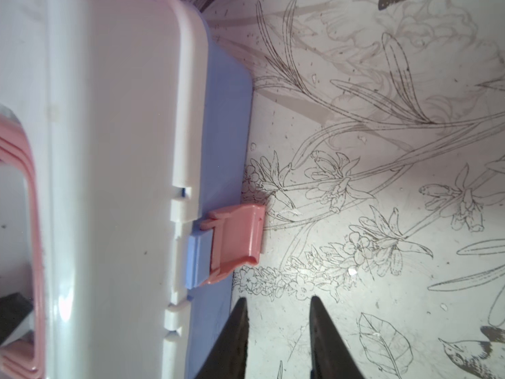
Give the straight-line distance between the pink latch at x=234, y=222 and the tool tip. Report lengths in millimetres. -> 75
